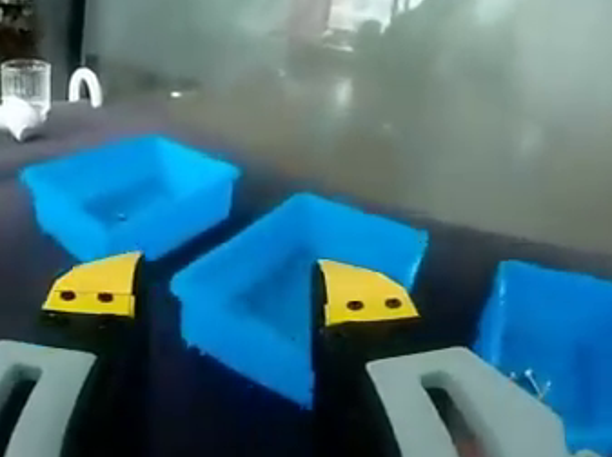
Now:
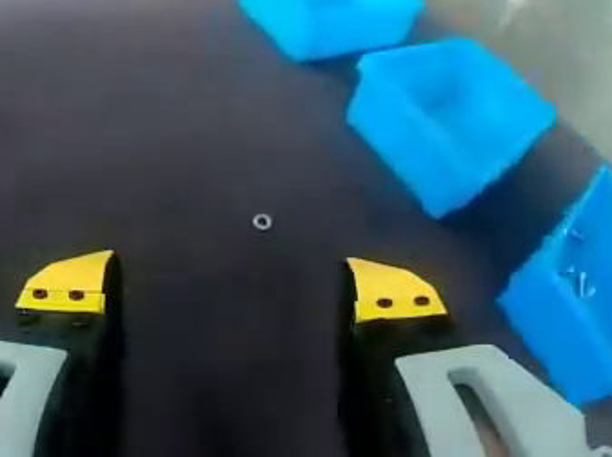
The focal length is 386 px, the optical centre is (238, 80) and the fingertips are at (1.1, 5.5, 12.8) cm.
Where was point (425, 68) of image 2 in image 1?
[260, 253]
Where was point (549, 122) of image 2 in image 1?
[425, 243]
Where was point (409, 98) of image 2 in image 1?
[251, 310]
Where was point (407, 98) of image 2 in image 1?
[249, 310]
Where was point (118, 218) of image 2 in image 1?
out of view
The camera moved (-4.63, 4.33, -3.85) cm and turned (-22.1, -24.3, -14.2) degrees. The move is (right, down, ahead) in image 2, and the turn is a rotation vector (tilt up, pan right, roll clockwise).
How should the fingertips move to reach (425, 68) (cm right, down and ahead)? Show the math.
Same point in image 1: (260, 253)
Lens distortion: too large to triangulate
Estimated depth ≈ 29.4 cm
Right of the camera ≈ 15.5 cm
Down from the camera ≈ -1.0 cm
From the fingertips = (right, down, depth) − fingertips = (15.5, -1.0, 29.4) − (1.1, 5.5, 12.8) = (14.4, -6.5, 16.6) cm
Between the fingers? no
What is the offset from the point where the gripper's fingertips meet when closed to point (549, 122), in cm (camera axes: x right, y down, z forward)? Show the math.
Same point in image 1: (425, 243)
Lens distortion: too large to triangulate
Estimated depth ≈ 23.2 cm
Right of the camera ≈ 24.7 cm
Down from the camera ≈ 3.3 cm
From the fingertips = (right, down, depth) − fingertips = (24.7, 3.3, 23.2) − (1.1, 5.5, 12.8) = (23.6, -2.2, 10.4) cm
Between the fingers? no
